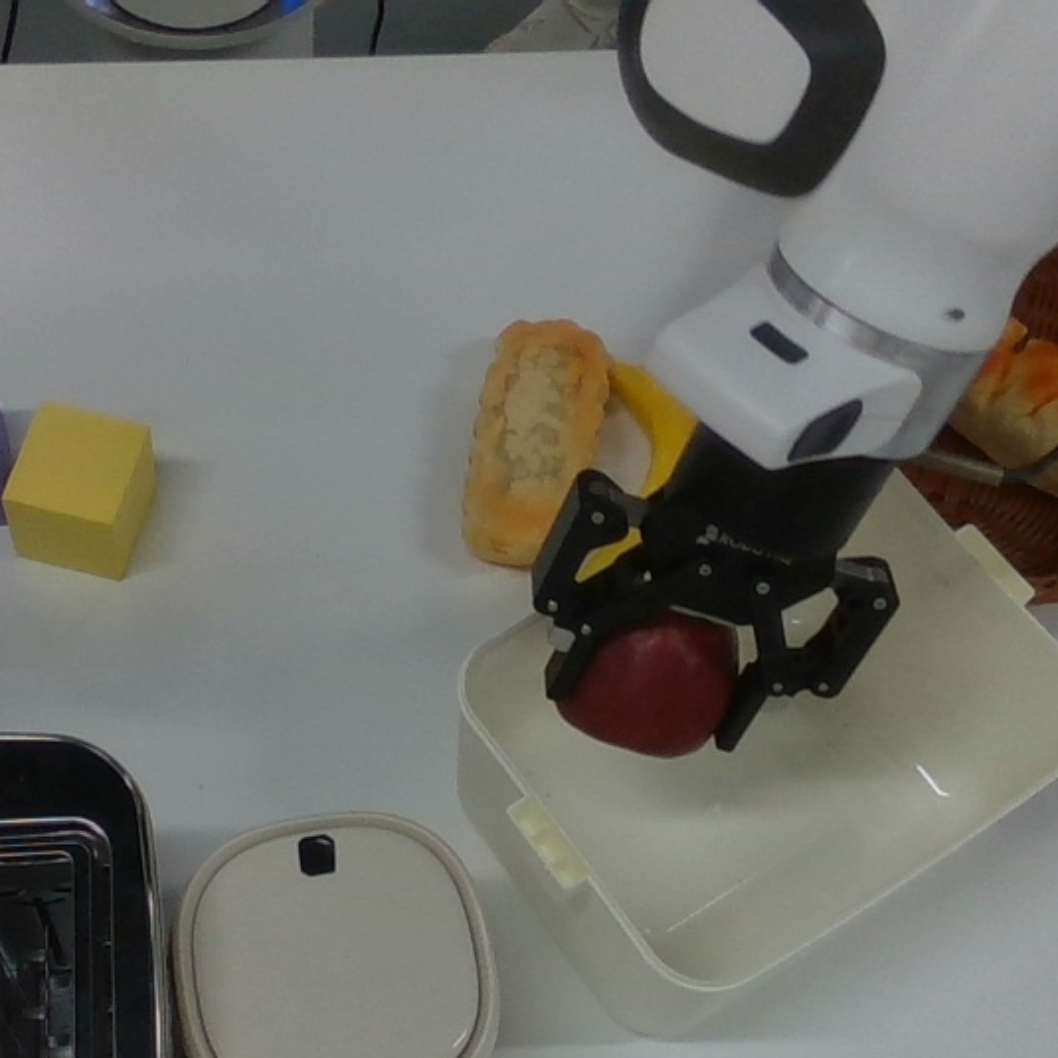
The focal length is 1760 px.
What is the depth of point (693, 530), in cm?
71.0
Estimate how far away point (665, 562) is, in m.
0.720
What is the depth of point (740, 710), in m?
0.772
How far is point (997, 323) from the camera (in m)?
0.623
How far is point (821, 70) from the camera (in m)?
0.583
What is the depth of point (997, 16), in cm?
55.1
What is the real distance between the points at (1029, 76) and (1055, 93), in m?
0.010
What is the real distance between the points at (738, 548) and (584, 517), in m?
0.065
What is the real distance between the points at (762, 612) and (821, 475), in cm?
8.3
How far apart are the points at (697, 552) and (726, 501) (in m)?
0.040
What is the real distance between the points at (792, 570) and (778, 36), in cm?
21.7
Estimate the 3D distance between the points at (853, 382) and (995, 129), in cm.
9.1
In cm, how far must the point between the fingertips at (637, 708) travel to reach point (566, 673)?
4.6
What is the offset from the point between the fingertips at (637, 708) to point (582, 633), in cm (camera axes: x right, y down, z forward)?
-3.1, -3.2, -4.2
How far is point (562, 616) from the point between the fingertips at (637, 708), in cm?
6.9
